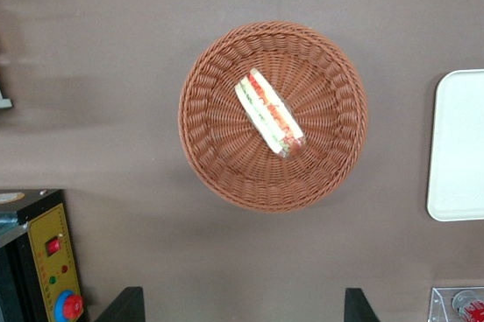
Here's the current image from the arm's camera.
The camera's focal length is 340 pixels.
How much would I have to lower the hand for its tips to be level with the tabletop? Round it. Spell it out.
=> Seventeen inches
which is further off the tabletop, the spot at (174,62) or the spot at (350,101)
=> The spot at (350,101)
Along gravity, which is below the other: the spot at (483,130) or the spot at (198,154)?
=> The spot at (483,130)
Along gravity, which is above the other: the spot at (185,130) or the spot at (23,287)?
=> The spot at (23,287)
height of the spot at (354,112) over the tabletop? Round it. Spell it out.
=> Two inches
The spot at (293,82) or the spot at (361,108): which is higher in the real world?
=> The spot at (361,108)
